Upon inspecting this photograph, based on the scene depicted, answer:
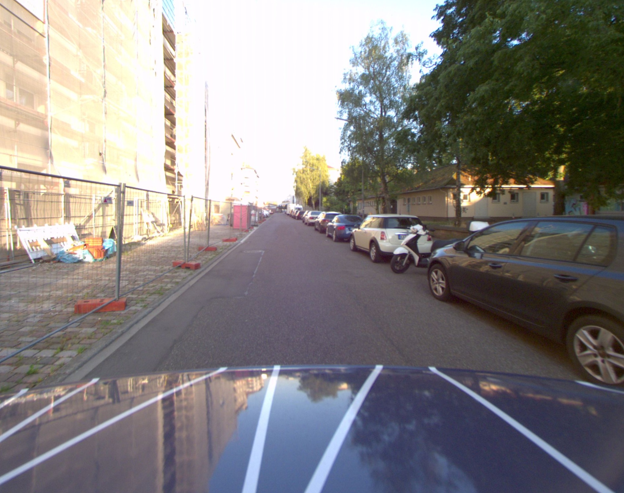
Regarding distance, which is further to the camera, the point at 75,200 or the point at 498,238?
the point at 75,200

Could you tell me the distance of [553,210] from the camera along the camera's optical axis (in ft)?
94.8

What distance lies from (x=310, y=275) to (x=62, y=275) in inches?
247

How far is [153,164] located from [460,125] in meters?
15.7

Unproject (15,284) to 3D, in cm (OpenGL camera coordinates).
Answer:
(-659, -86, -609)

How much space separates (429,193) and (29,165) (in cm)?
3079

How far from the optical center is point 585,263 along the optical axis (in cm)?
316

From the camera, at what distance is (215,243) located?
14.7m

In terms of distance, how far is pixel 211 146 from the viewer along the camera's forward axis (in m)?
30.8

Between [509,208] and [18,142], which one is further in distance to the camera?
[509,208]

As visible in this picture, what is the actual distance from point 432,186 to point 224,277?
26749mm

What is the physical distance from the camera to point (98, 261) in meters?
8.18

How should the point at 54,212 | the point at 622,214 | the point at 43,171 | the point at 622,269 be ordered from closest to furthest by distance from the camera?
the point at 622,269, the point at 43,171, the point at 54,212, the point at 622,214

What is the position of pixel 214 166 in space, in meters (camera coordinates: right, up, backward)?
(-11.15, 9.07, -32.51)

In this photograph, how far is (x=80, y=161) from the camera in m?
11.7

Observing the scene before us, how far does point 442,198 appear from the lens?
1141 inches

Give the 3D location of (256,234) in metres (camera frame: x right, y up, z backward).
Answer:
(-3.99, 0.86, -20.59)

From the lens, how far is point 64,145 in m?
10.9

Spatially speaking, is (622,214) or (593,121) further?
(622,214)

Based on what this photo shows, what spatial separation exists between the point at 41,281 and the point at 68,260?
1.50 metres

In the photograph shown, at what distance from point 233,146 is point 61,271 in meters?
44.9

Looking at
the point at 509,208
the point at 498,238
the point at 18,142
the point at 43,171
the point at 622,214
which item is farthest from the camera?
the point at 509,208

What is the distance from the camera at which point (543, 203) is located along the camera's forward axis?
2876 centimetres
